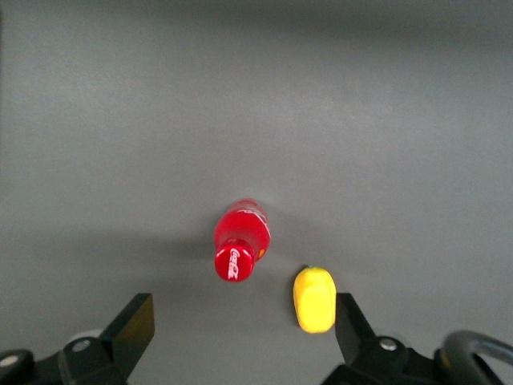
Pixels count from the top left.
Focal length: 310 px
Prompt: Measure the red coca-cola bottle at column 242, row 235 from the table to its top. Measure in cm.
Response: 19

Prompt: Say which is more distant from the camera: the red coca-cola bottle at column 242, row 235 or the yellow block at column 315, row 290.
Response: yellow block

